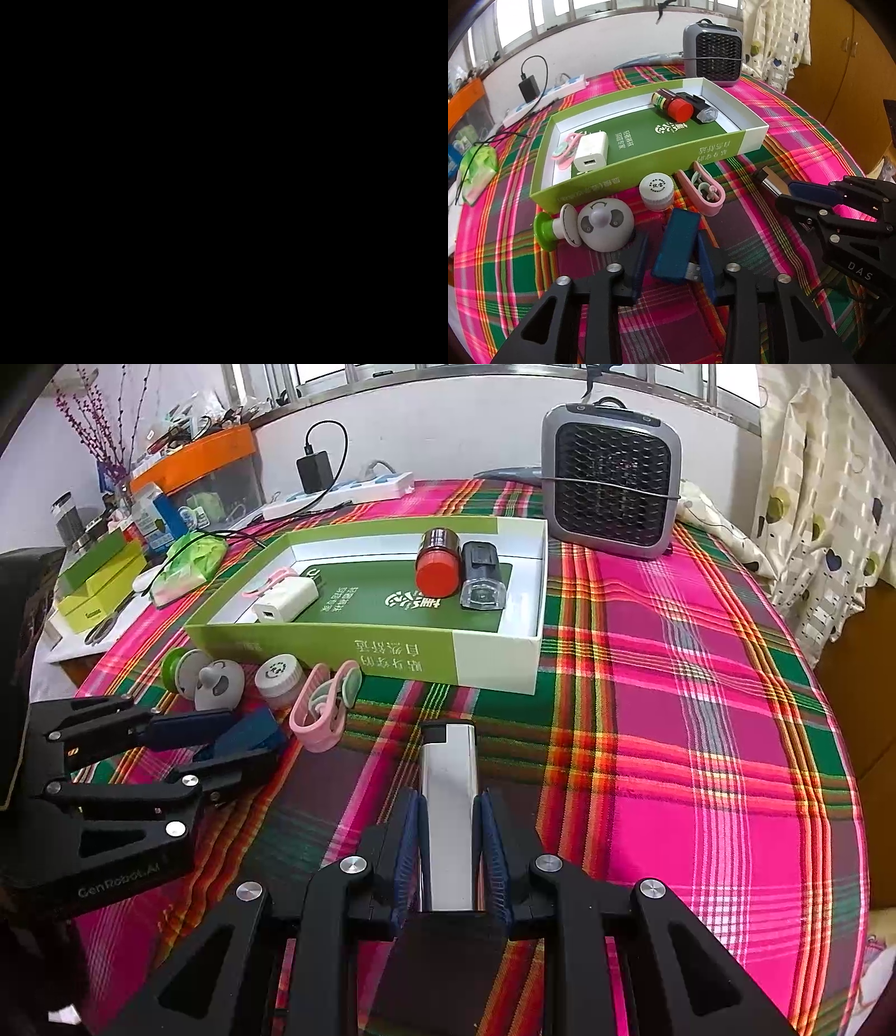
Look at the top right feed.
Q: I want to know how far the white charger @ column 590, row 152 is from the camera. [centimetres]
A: About 15.0 centimetres.
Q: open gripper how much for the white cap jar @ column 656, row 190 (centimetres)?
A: About 2.6 centimetres.
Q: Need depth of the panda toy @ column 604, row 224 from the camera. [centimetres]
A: About 11.2 centimetres.
